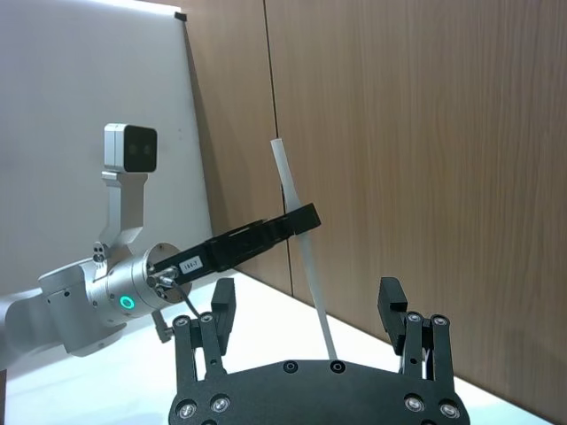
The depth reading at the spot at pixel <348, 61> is 0.512 meters.
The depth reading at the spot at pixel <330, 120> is 0.569 meters.
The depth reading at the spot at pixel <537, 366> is 0.397 meters.
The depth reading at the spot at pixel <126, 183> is 0.307 meters.
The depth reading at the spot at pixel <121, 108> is 0.836 meters.
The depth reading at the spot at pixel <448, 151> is 0.422 meters.
